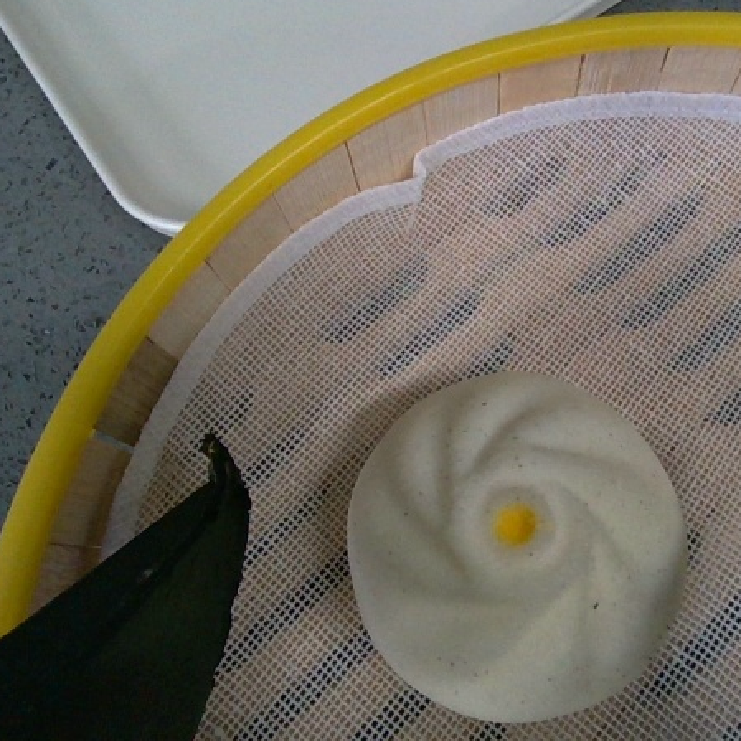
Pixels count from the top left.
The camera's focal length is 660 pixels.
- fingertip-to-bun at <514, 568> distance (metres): 0.012
